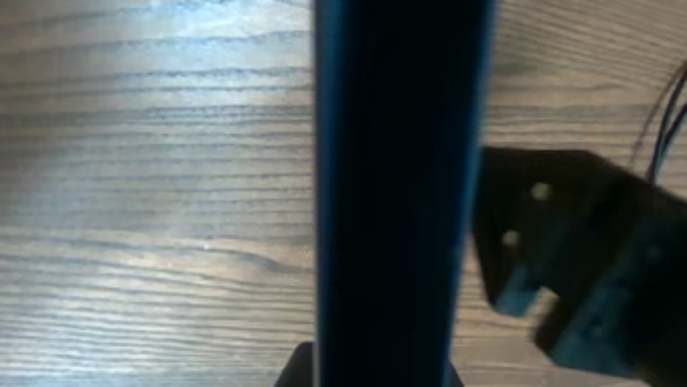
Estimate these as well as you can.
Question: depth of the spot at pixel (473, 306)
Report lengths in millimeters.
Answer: Approx. 412 mm

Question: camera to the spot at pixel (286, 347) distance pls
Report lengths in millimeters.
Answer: Approx. 368 mm

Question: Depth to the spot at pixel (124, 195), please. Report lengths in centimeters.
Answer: Approx. 31.1 cm

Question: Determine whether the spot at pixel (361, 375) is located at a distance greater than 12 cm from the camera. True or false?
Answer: False

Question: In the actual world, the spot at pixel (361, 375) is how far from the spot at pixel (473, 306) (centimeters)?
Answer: Approx. 36.5 cm

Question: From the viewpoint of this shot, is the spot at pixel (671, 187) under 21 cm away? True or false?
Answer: False

